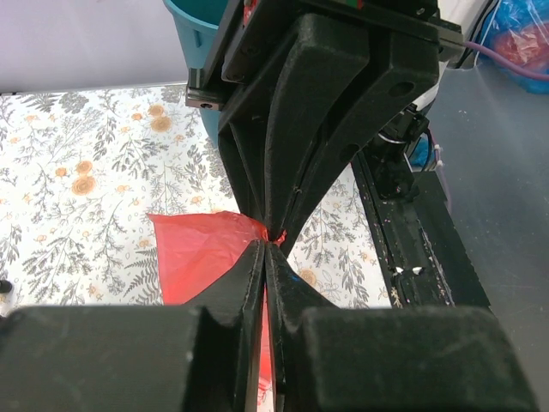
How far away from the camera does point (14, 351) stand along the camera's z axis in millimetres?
31

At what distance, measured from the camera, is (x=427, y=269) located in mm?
508

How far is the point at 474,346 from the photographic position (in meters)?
0.03

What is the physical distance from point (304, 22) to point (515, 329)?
1.795 ft

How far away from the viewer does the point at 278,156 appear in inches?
5.03

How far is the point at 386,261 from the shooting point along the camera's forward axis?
51.9cm

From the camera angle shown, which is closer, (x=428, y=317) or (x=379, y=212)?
(x=428, y=317)

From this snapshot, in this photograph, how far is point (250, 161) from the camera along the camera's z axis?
157mm

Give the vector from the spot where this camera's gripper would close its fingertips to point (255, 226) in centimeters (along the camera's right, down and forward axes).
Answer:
(-0.5, -1.0, 1.2)

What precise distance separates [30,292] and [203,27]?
43.3 cm

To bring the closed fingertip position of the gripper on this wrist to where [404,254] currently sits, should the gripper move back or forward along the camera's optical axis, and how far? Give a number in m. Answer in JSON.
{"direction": "forward", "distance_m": 0.371}

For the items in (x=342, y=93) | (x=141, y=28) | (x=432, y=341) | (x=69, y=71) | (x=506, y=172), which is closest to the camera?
(x=432, y=341)

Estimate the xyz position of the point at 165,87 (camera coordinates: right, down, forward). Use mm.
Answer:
(-215, -254, 703)

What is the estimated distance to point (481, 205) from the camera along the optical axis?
570 mm

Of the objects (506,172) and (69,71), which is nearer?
(506,172)

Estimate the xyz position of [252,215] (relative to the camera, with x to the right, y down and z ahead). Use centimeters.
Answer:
(-0.8, 0.3, 17.1)

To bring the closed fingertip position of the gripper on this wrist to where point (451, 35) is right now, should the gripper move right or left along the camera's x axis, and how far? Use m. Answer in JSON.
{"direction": "right", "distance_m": 0.066}

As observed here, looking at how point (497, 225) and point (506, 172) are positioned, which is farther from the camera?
point (506, 172)

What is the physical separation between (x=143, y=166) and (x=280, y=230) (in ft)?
1.65

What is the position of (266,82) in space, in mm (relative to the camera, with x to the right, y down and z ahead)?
(-1, -46, 123)

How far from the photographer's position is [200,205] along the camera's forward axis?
0.56 metres

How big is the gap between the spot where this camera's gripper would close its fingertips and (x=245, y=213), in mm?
32

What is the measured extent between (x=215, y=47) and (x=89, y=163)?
54.6 cm

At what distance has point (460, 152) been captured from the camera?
631 millimetres

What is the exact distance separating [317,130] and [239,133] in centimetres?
4.3

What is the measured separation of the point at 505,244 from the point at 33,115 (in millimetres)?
885

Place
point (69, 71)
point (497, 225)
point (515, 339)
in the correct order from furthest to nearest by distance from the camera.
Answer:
point (69, 71) → point (497, 225) → point (515, 339)
